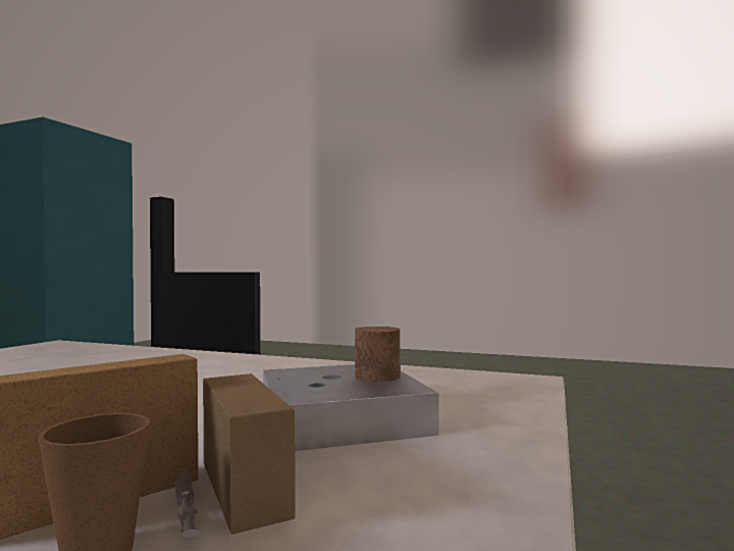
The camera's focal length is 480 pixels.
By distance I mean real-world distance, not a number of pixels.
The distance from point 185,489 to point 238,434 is 8 centimeters.
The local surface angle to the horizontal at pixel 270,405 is 0°.
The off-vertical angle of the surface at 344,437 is 0°.
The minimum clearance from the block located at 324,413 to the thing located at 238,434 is 2 centimeters.
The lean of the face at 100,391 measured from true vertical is 0°.
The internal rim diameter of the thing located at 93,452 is 5 centimeters.
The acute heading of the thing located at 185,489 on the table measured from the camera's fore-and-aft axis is 24°.
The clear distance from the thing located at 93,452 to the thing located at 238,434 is 5 centimeters.
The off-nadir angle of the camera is 89°.
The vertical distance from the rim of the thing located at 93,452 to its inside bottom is 7 centimeters.
